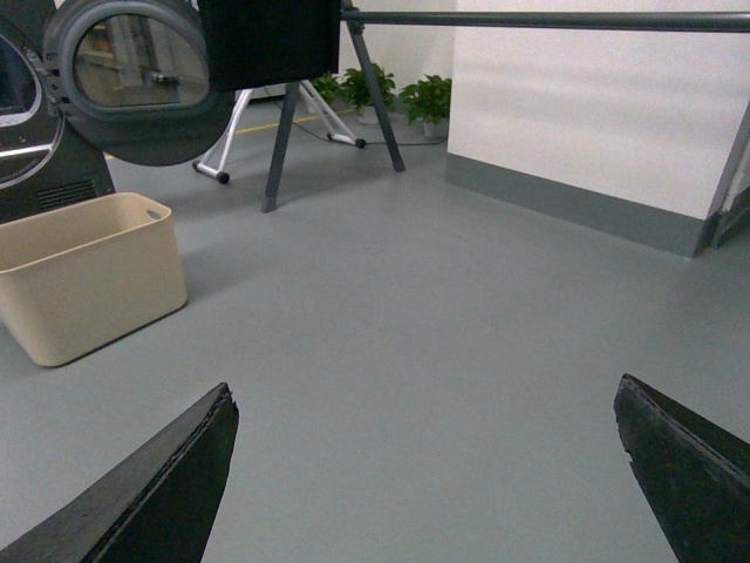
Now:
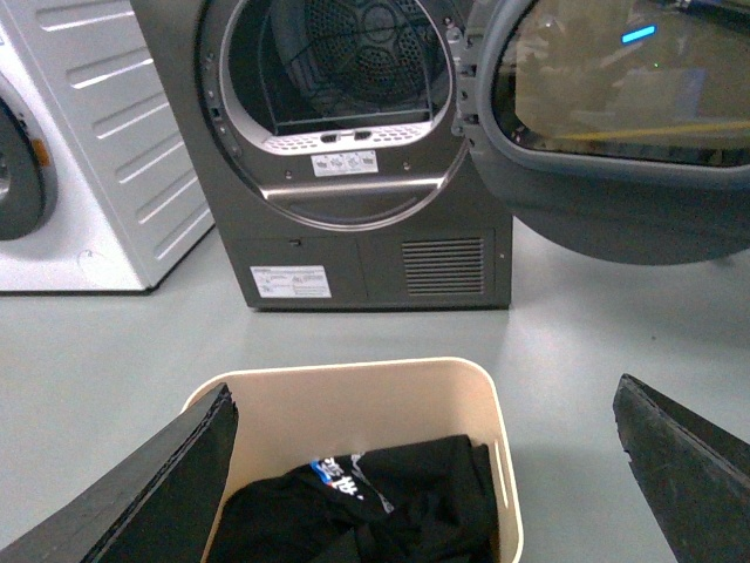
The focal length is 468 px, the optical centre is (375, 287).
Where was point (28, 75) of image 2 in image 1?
out of view
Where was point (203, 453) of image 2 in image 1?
on the gripper
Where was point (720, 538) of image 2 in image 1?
on the gripper
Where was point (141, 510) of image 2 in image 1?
on the gripper
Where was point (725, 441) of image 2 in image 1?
on the gripper
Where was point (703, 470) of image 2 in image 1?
on the gripper
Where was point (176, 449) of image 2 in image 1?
on the gripper
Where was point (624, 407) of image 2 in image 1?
on the gripper
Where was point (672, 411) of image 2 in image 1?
on the gripper
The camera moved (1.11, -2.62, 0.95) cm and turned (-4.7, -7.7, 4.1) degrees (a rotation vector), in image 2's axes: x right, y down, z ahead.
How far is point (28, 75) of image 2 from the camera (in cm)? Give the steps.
In image 1: out of view, so can't triangulate
Depth by eye ≈ 87.2 cm
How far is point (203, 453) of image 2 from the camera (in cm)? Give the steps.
In image 1: it moves with the camera, so can't triangulate
Depth by eye ≈ 8.2 cm
